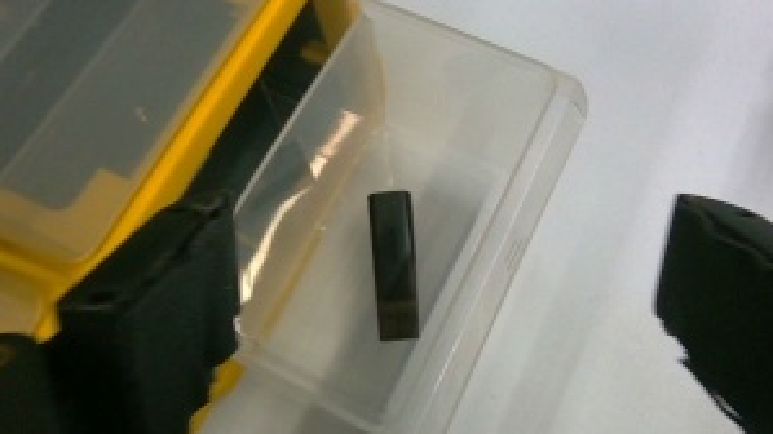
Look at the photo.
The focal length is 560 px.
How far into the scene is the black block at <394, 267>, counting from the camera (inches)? about 8.7 in
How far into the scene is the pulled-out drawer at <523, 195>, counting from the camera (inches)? about 6.2 in
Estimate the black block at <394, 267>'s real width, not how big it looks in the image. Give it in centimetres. about 1.6 cm
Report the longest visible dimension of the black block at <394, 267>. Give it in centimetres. about 5.9 cm
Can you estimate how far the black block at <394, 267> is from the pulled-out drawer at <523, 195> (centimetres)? about 8.0 cm
